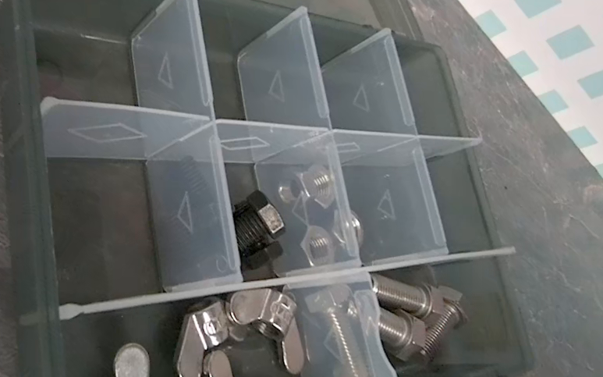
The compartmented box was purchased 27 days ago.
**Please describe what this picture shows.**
The picture shows a dark plastic organizer box with translucent dividers, holding assorted metal hardware in some of its compartments.

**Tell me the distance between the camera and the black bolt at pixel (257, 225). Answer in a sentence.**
The depth is 26.0 cm.

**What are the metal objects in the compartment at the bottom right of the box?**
Silver hex bolts

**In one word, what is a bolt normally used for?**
Fastening

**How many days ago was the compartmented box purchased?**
The compartmented box was purchased 27 days ago.

